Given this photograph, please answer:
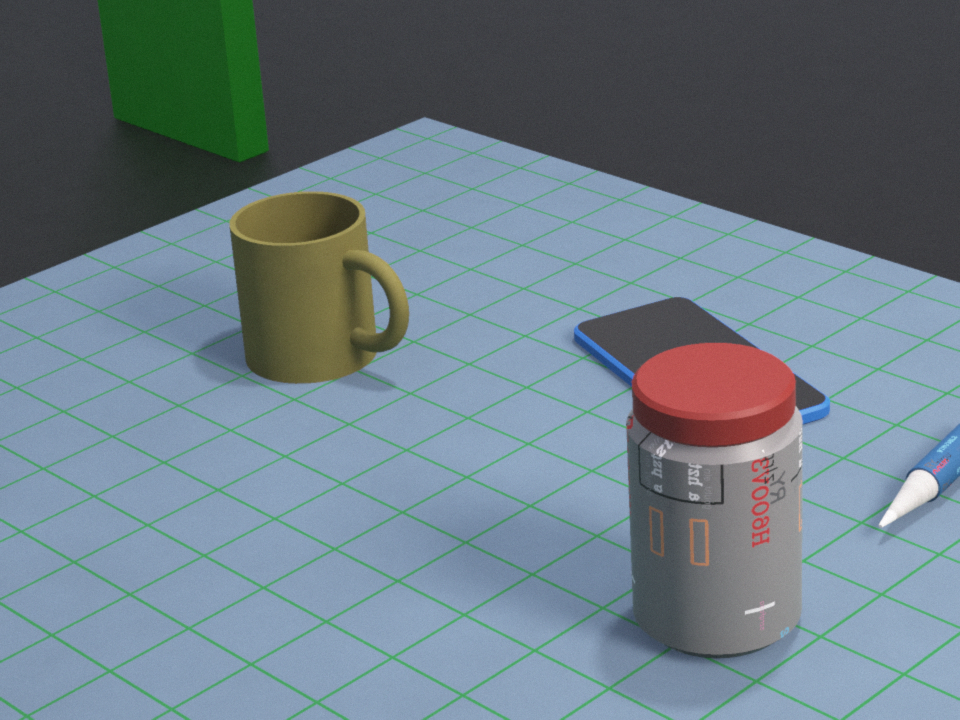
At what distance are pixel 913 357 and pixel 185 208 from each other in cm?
271.8

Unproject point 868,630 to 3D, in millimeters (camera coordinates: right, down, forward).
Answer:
(160, 111, 944)

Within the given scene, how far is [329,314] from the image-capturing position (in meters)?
1.160

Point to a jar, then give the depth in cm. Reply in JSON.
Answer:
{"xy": [715, 499], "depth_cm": 89.2}

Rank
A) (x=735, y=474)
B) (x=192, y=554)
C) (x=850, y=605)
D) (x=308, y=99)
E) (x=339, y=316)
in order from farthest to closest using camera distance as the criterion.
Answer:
(x=308, y=99), (x=339, y=316), (x=192, y=554), (x=850, y=605), (x=735, y=474)

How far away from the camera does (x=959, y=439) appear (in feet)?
3.436

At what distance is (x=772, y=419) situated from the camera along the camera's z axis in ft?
2.913

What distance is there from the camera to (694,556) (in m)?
0.906

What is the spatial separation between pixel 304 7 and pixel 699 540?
3896 mm

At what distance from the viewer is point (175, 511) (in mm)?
1066

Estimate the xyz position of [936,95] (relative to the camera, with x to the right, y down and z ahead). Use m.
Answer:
(0.801, -0.464, 4.026)

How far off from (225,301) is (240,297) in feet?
0.314

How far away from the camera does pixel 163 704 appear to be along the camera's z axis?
0.928 metres

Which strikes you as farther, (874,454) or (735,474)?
(874,454)

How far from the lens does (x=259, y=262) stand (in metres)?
1.149

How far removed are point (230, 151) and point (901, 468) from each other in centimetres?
297.5

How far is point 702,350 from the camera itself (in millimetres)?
929

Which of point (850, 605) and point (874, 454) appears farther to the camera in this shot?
point (874, 454)
